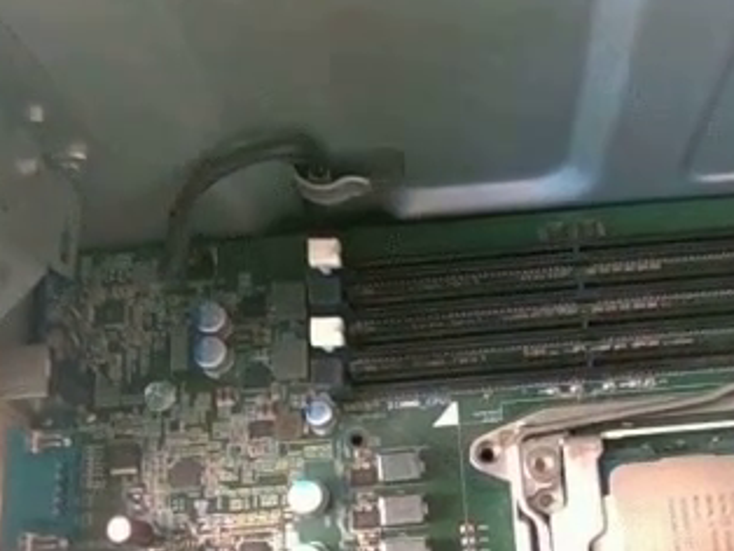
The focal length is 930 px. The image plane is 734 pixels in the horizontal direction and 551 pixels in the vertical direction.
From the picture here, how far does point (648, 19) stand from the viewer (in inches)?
6.68

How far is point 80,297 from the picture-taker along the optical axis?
0.254 m

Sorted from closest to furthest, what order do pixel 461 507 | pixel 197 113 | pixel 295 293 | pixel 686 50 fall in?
pixel 686 50 < pixel 197 113 < pixel 461 507 < pixel 295 293

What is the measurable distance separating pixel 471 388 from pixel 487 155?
5.8 centimetres

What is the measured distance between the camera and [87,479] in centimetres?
23.7

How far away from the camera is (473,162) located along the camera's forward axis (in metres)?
0.230

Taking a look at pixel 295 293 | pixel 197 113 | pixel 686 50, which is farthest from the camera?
pixel 295 293

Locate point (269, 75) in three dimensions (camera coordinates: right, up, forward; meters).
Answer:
(-0.019, 0.040, 0.189)

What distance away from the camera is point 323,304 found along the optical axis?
22.5 cm

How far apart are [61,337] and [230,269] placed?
1.80 inches

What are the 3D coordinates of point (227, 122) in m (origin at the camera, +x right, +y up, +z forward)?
(-0.029, 0.032, 0.204)

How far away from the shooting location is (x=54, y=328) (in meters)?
0.249

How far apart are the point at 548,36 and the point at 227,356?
0.114m

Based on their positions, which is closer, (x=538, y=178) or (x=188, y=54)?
(x=188, y=54)

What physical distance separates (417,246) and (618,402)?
6.7 centimetres

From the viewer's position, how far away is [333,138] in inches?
8.52

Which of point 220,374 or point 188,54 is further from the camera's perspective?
point 220,374

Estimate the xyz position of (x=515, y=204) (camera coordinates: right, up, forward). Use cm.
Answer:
(4.0, 1.9, 24.7)

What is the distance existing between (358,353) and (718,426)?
0.090 meters

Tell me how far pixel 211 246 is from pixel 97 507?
7.2cm

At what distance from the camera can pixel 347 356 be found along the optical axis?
229 mm

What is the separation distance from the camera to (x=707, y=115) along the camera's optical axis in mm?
204
